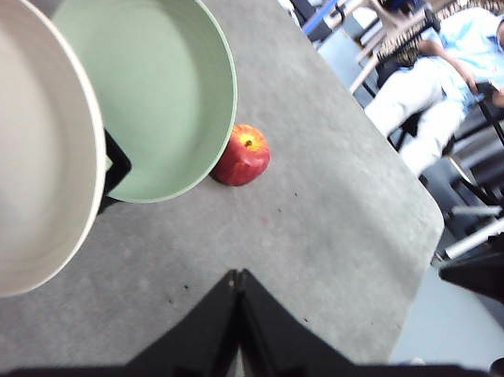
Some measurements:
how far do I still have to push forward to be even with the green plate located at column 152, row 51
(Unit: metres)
0.291 metres.
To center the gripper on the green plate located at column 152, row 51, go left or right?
Left, judging by the image.
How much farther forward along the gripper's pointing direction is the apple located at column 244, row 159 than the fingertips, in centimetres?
37.0 centimetres from the fingertips.
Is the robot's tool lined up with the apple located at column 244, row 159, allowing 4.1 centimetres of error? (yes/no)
No.
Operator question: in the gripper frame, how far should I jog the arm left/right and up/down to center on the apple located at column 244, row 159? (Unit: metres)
It's 0.007 metres right and 0.060 metres down in the gripper's frame.
